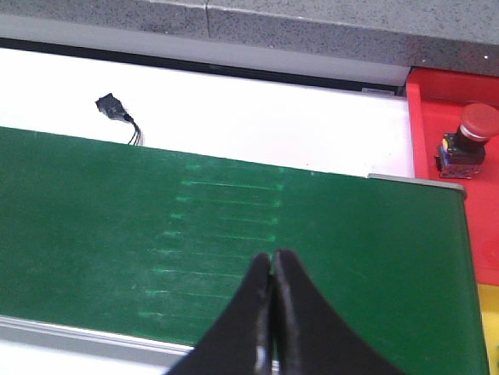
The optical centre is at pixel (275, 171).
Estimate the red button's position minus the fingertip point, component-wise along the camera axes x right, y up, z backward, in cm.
(17.8, 7.5, -24.5)
